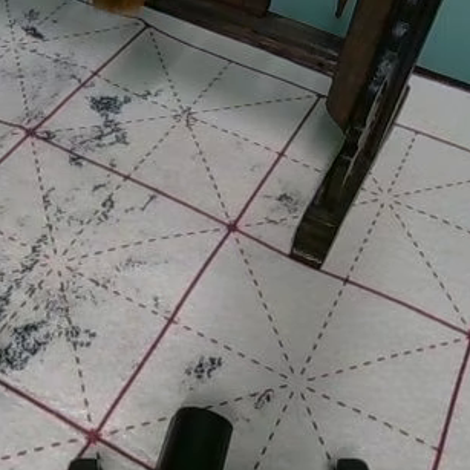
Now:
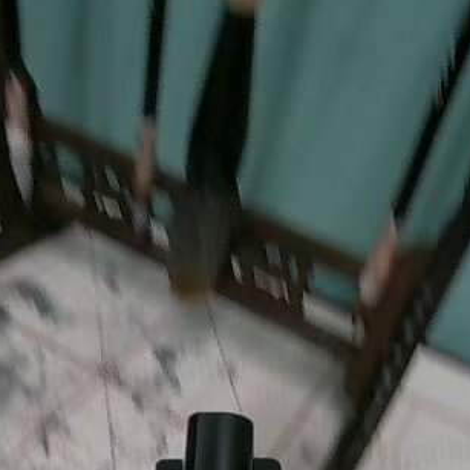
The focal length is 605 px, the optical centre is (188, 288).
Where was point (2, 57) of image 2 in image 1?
out of view
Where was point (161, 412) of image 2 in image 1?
[105, 168]
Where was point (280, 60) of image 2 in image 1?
out of view
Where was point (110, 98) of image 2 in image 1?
out of view
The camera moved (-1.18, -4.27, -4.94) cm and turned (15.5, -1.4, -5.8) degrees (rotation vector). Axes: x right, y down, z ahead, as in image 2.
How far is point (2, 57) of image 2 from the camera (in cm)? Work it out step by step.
Same point in image 1: out of view, so can't triangulate
Depth ≈ 30.3 cm
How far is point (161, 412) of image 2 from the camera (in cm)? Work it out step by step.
Same point in image 1: (105, 168)
Lens distortion: small
Corrected for the turn = (105, 168) rotated by (-15.5, 1.4, 5.8) degrees = (125, 326)
Shift in y = 326 - 412 = -86 px
Pixels from centre = 326 - 288 = 38 px
Depth = (focal length × move down - pixels from centre × move ahead) / shift = (605 × (-4.27) - 38 × (-4.94)) / (-86) = (-2583.35 - (-187.72)) / (-86) = -2395.63 / (-86) = 27.9 cm
